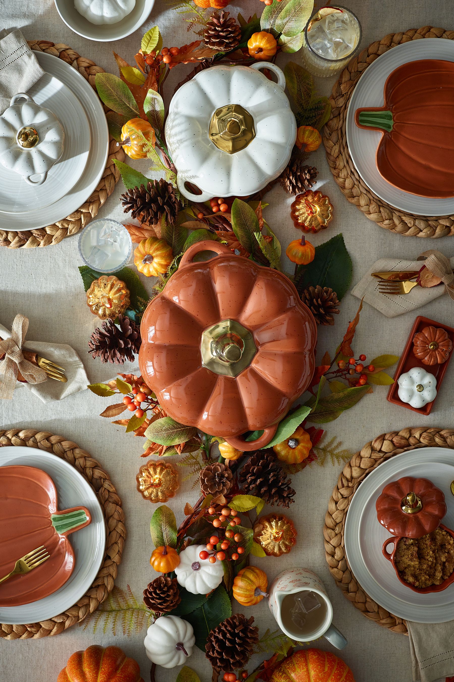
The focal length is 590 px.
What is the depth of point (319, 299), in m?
0.88
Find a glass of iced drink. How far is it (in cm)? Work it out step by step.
Position in the image: (330, 40)
Endpoints: (314, 75), (345, 7)
Apparent size = sqrt((345 - 314)^2 + (75 - 7)^2) = 75 px
Physical size: about 11.3 cm
Distance from the camera = focal length * physical size / apparent size = 590 * 11.3 / 75 = 88.9 cm
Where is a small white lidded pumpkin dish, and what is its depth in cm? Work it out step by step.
Position in the image: (229, 130)
Endpoints: (188, 198), (270, 63)
Apparent size = sqrt((270 - 188)^2 + (198 - 63)^2) = 158 px
Physical size: about 21.8 cm
Distance from the camera = focal length * physical size / apparent size = 590 * 21.8 / 158 = 81.4 cm
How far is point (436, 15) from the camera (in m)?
0.94
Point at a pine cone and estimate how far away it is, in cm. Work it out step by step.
Position in the image: (152, 202)
Endpoints: (122, 202), (179, 202)
Apparent size = 179 - 122 = 57 px
Physical size: about 8.6 cm
Distance from the camera = focal length * physical size / apparent size = 590 * 8.6 / 57 = 89.0 cm
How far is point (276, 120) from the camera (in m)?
0.81
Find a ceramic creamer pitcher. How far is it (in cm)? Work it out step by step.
Position in the image: (301, 585)
Endpoints: (279, 574), (339, 648)
Apparent size = sqrt((339 - 279)^2 + (648 - 574)^2) = 95 px
Physical size: about 13.8 cm
Distance from the camera = focal length * physical size / apparent size = 590 * 13.8 / 95 = 85.7 cm
